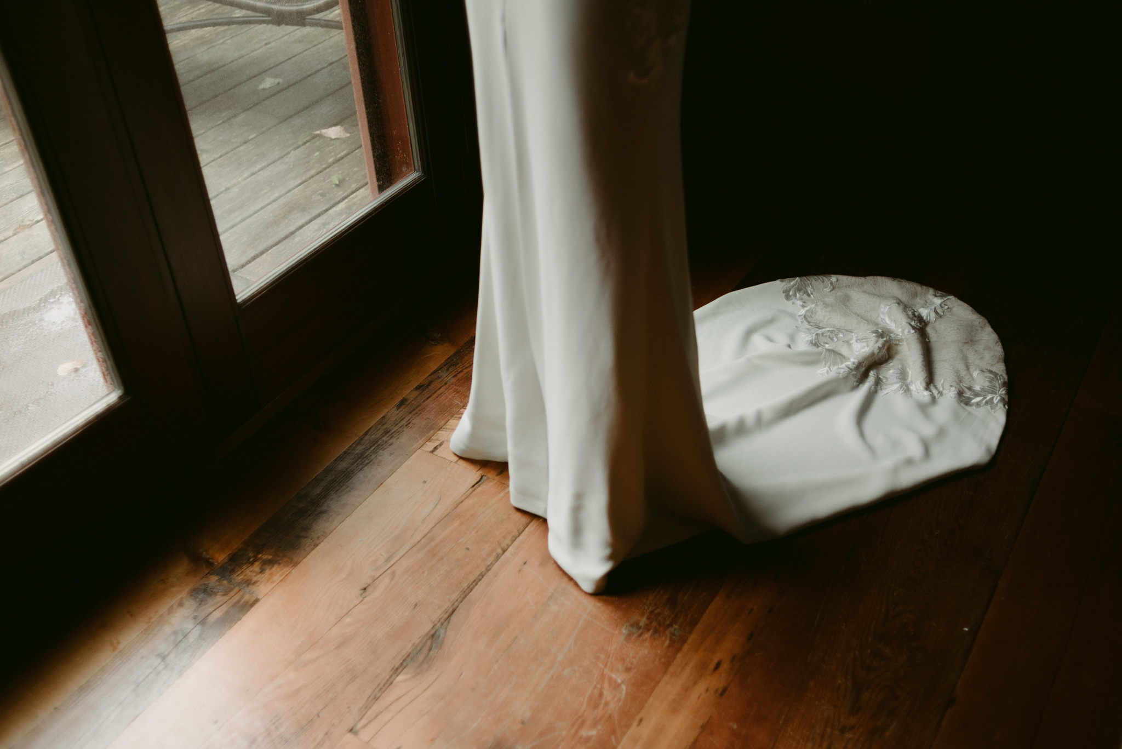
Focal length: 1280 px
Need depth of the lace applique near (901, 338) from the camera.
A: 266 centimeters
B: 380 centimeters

A

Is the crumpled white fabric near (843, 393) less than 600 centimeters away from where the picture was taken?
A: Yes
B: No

A

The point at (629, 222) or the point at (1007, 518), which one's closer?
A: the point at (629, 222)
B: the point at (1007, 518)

A

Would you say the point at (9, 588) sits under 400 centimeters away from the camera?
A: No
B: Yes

B

